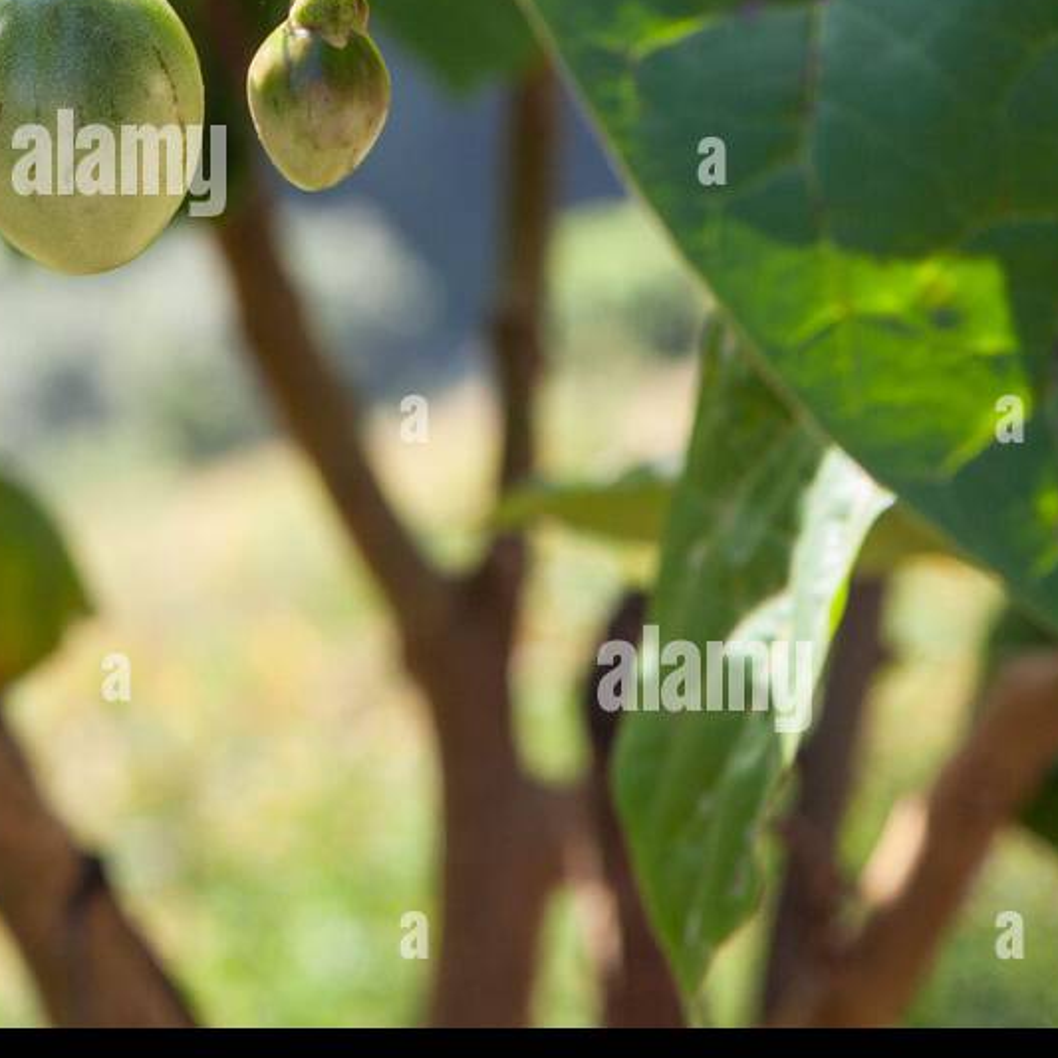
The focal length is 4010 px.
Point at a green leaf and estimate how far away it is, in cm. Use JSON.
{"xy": [773, 632], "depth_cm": 67.4}
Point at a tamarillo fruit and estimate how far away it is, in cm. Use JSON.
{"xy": [74, 108], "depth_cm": 57.6}
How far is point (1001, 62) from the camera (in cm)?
49.4
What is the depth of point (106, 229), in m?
0.587
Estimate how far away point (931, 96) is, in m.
0.492
